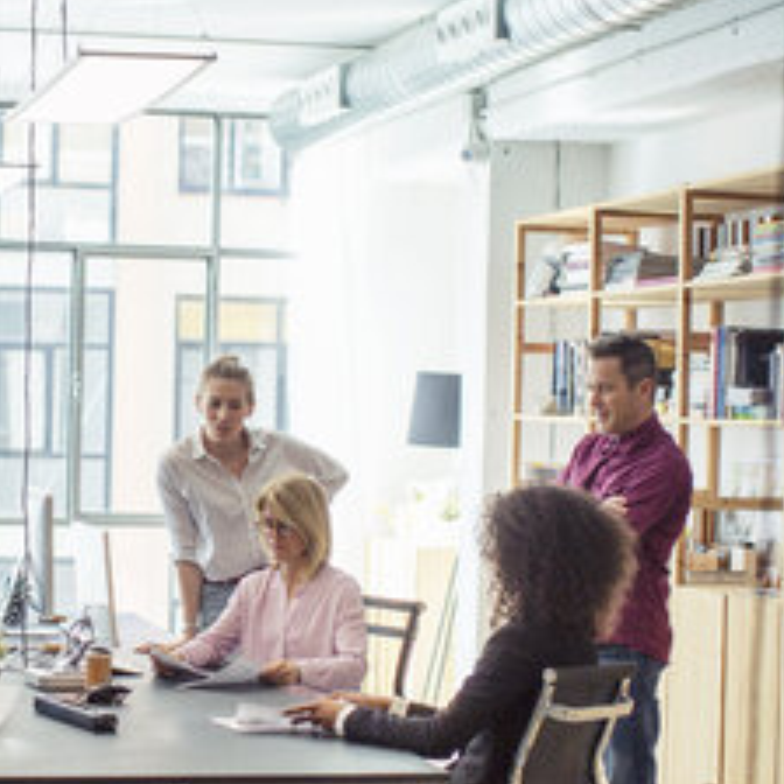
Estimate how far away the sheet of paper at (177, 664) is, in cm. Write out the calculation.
Opposite edges: (149, 653), (204, 675)
Real size ≈ 14.1 cm
Size in the image = √((204 − 149)² + (675 − 653)²) = 59 px
Focal length ≈ 2010 px
Distance from the camera = focal length × real size ÷ size in the image = 2010 × 14.1 ÷ 59 = 480.4 cm
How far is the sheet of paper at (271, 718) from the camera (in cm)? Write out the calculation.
Opposite edges: (212, 720), (312, 725)
Real size ≈ 20.3 cm
Size in the image = √((312 − 212)² + (725 − 720)²) = 100 px
Distance from the camera = focal length × real size ÷ size in the image = 2010 × 20.3 ÷ 100 = 408.0 cm
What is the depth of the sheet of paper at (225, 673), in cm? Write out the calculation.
Opposite edges: (193, 670), (261, 666)
Real size ≈ 15.5 cm
Size in the image = √((261 − 193)² + (670 − 666)²) = 68 px
Distance from the camera = focal length × real size ÷ size in the image = 2010 × 15.5 ÷ 68 = 458.2 cm
